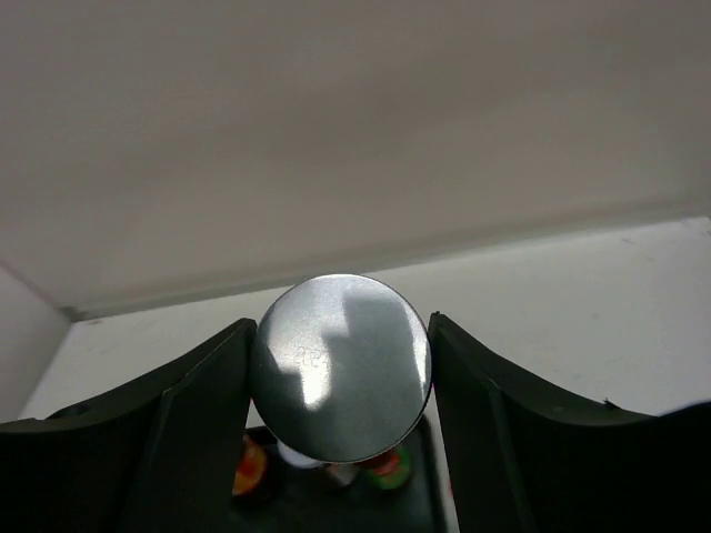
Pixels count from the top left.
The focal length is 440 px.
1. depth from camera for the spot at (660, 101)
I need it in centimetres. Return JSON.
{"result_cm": 50.0}
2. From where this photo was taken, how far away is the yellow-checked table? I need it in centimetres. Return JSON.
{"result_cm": null}
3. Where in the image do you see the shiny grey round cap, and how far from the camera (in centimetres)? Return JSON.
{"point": [339, 378], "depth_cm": 13.2}
